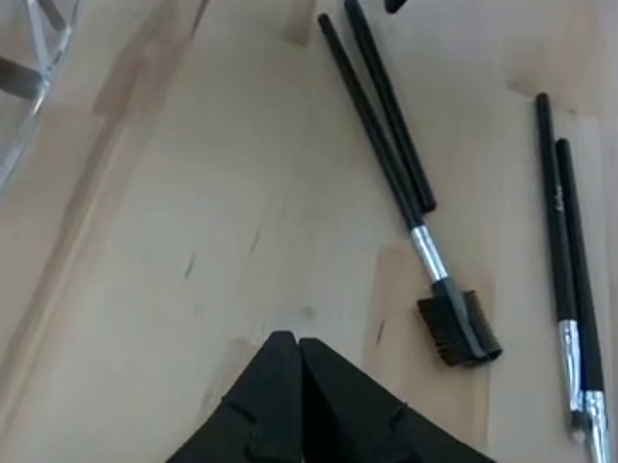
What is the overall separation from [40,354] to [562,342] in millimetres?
168

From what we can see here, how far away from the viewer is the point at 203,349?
0.528 feet

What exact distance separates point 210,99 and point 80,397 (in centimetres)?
11.6

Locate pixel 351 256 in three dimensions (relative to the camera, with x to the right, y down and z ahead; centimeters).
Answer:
(1.4, 0.9, 18.9)

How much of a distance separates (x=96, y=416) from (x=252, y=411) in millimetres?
93

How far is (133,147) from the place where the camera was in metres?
0.188

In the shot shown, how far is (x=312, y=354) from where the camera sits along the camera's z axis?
9.5 cm

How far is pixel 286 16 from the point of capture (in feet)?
0.775

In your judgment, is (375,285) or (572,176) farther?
(572,176)

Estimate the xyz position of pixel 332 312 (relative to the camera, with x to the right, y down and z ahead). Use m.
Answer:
(0.007, 0.026, 0.177)

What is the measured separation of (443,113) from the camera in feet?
0.759

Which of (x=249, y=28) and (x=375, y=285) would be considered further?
(x=249, y=28)

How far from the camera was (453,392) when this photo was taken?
17.5 cm

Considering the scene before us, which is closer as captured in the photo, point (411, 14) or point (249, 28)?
point (249, 28)

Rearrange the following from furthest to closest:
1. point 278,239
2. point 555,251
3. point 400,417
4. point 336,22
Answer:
point 336,22 → point 555,251 → point 278,239 → point 400,417

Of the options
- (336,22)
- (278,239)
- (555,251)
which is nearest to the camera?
(278,239)

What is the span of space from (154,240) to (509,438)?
12.7cm

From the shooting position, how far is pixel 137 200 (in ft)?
0.586

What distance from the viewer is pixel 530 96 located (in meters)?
0.249

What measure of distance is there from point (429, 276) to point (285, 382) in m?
0.119

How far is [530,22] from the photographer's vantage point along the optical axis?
273 mm

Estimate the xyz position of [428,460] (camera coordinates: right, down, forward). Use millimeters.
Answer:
(13, 26, 62)

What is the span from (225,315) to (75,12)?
135mm
